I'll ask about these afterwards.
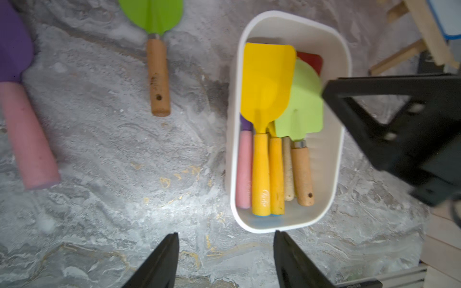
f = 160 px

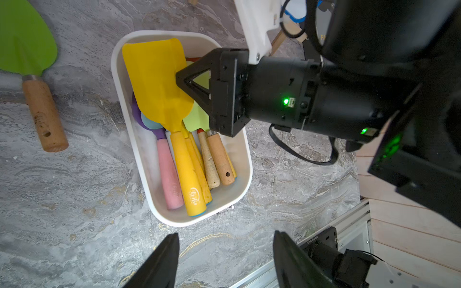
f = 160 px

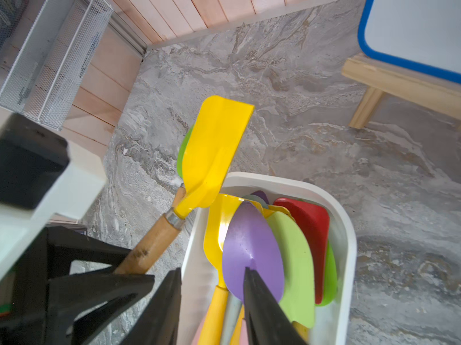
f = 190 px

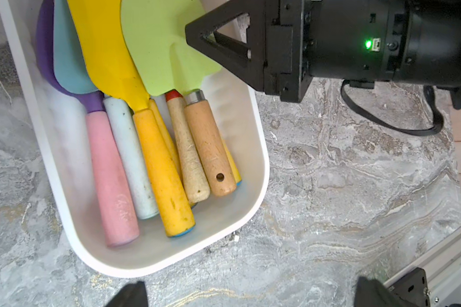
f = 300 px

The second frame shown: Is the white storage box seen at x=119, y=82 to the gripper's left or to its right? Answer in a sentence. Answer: The answer is left.
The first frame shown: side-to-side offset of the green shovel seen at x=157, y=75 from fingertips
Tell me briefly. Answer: 3.0 in left, more or less.
